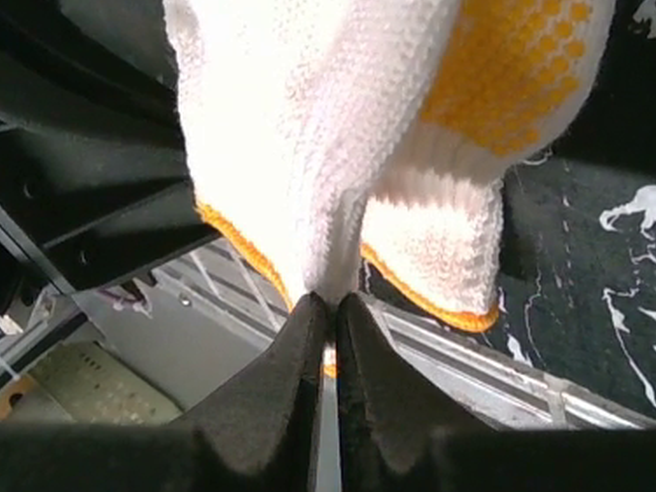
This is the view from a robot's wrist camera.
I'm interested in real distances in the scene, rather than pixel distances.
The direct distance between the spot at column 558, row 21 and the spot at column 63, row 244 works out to 16.0 centimetres.
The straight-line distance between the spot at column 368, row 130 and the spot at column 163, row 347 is 53.0 centimetres.
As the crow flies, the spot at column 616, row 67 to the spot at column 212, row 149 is 9.7 centimetres.
